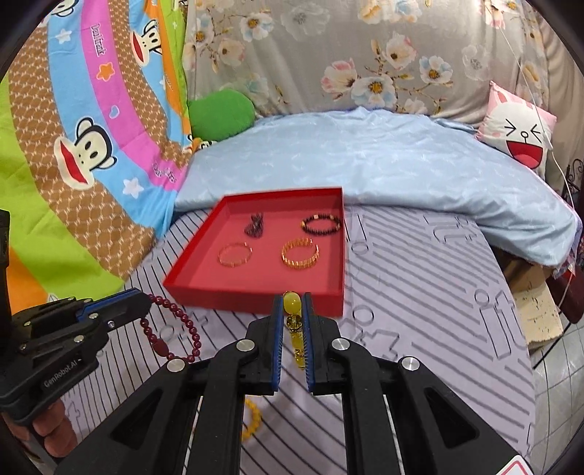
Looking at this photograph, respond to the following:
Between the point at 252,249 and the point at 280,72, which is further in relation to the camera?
the point at 280,72

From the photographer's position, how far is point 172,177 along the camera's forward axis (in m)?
0.584

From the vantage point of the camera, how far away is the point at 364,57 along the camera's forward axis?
0.720 meters

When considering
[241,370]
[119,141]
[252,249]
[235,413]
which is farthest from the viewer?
[119,141]

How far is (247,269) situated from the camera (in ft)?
1.122

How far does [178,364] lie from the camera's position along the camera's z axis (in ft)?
0.210

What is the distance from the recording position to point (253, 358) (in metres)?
0.076

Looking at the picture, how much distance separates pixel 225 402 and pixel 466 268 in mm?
352

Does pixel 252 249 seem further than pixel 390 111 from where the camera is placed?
No

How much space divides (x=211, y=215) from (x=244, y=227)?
6.8 cm

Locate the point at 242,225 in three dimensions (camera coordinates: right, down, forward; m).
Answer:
(-0.099, -0.040, 0.435)

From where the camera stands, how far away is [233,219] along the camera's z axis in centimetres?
45.5

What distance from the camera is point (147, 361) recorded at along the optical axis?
0.764ft

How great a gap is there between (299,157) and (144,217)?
0.435 m

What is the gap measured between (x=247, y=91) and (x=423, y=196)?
3.400 ft

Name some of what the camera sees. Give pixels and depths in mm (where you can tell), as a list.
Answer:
- red tray (256, 292): 239 mm
- light blue quilt (365, 157): 530 mm
- orange-yellow bead bracelet (255, 417)
- thin pale bracelet (235, 254)
- gold link bracelet (300, 253)
- dark red bead bracelet (172, 329)

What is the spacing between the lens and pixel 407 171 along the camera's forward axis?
455 millimetres

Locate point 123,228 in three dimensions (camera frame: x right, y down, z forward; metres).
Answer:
(-0.407, -0.042, 0.431)
